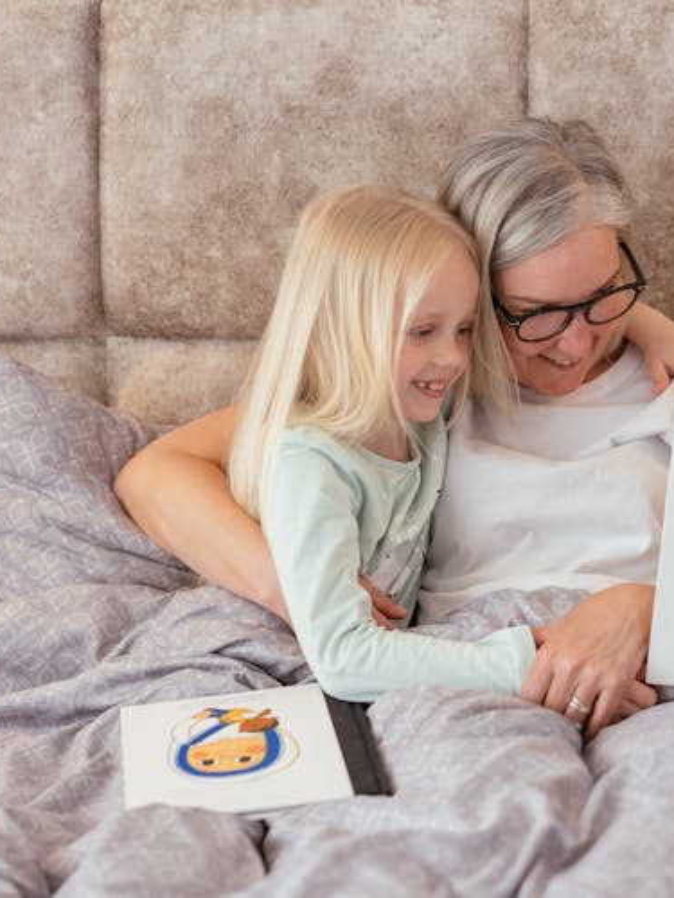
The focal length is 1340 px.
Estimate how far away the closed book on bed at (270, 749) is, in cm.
134.0
